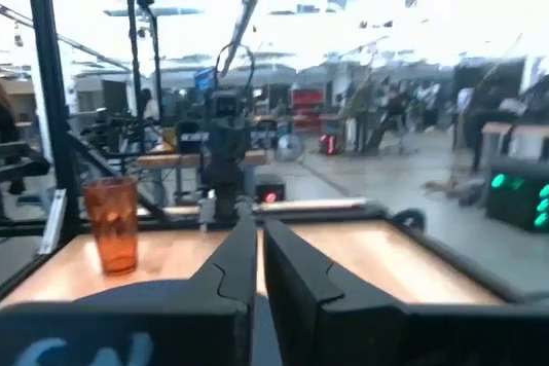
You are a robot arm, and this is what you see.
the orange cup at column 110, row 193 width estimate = 7.7 centimetres.
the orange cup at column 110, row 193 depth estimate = 54.8 centimetres.
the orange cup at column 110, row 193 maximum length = 16.9 centimetres.
